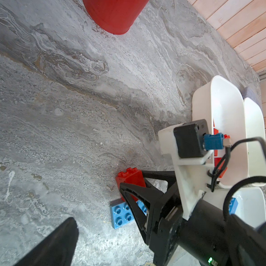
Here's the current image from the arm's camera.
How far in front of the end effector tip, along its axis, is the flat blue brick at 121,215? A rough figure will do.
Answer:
Around 0.10m
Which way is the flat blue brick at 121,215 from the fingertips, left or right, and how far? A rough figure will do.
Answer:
Left: 0.04m
